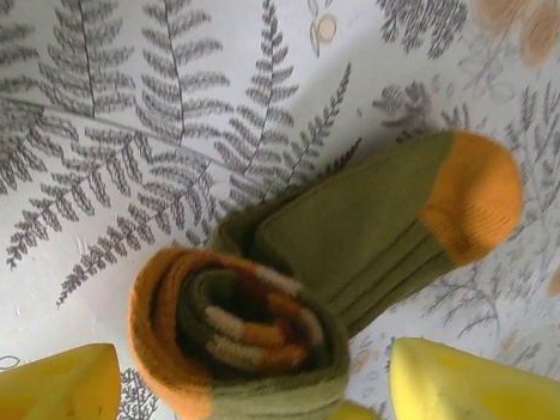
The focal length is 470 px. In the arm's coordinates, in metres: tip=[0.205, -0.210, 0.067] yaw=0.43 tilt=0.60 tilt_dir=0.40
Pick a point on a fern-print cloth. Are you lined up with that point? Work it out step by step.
Fern-print cloth: pixel (92, 80)
Going straight down, the gripper lands at: (187, 290)
Offset right in the picture: about -0.007 m
Offset up in the picture: about 0.049 m
Picture right, in the arm's axes = (cos(yaw), sin(yaw)) = (cos(0.43), sin(0.43)) = (0.909, 0.417)
Picture up, in the arm's axes = (-sin(yaw), cos(yaw)) = (-0.417, 0.909)
Move = offset right * picture right + offset up * picture up = -0.007 * (0.909, 0.417) + 0.049 * (-0.417, 0.909) = (-0.027, 0.042) m
New position = tip + move = (0.205, -0.210) + (-0.027, 0.042) = (0.178, -0.168) m
Length of the move = sqrt((-0.027)^2 + 0.042^2) = 0.050 m
Lined up (within 0.02 m)? 0.050 >= 0.02, so no
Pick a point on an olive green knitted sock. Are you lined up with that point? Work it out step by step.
Olive green knitted sock: pixel (366, 236)
Going straight down, the gripper lands at: (187, 290)
Offset right in the picture: about 0.079 m
Offset up in the picture: about -0.020 m (measured parallel to the ground, though from here the point appears above the landing spot)
Picture right, in the arm's axes = (cos(yaw), sin(yaw)) = (cos(0.43), sin(0.43)) = (0.909, 0.417)
Picture up, in the arm's axes = (-sin(yaw), cos(yaw)) = (-0.417, 0.909)
Move = offset right * picture right + offset up * picture up = 0.079 * (0.909, 0.417) + (-0.020) * (-0.417, 0.909) = (0.080, 0.015) m
New position = tip + move = (0.205, -0.210) + (0.080, 0.015) = (0.285, -0.195) m
Length of the move = sqrt(0.080^2 + 0.015^2) = 0.081 m
Lined up (within 0.02 m)? 0.081 >= 0.02, so no
